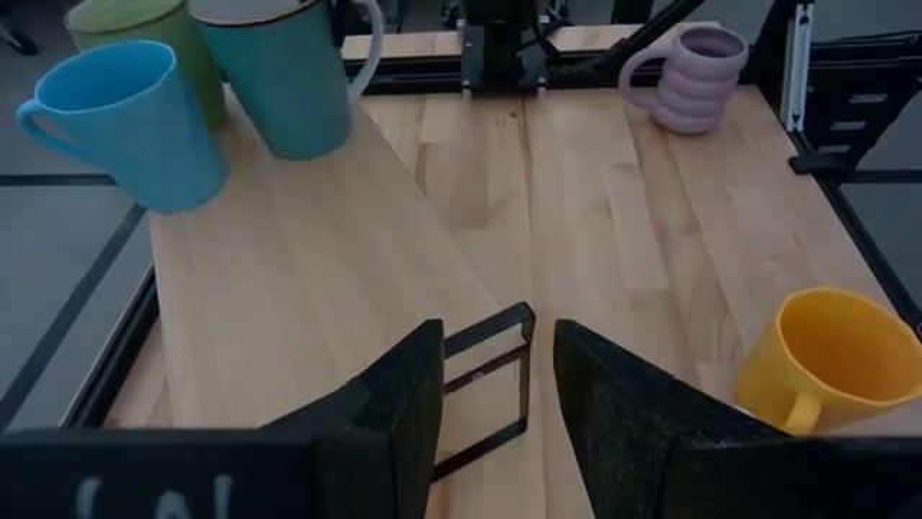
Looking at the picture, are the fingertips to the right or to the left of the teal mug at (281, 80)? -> Right.
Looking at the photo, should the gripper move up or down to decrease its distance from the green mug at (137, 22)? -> Up.
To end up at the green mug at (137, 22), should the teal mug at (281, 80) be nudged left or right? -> Left.
